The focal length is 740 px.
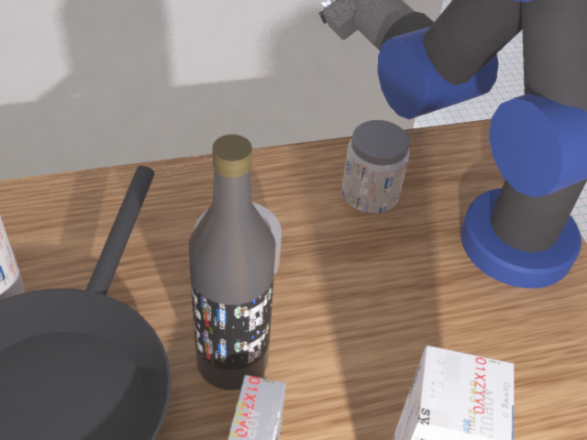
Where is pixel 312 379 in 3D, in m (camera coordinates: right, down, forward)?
(0.020, 0.167, 0.774)

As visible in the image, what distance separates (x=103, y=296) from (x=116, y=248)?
0.059m

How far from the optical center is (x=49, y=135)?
4.096ft

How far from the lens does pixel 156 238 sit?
0.888 meters

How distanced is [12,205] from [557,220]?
643 mm

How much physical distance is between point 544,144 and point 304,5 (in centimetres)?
57.4

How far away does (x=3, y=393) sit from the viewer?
0.738 m

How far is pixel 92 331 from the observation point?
2.584 feet

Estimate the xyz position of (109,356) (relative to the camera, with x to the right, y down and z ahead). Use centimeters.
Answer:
(-19.1, 14.2, 77.3)

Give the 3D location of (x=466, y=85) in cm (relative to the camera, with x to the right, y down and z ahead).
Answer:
(21.7, -16.9, 93.4)

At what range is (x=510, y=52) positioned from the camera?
258.3 cm

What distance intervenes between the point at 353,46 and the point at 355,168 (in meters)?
0.446

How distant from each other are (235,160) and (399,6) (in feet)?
1.734

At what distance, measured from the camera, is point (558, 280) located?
87.4cm

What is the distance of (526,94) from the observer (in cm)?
75.0

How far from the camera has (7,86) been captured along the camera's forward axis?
3.804ft

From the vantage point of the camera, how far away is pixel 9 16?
1074 millimetres
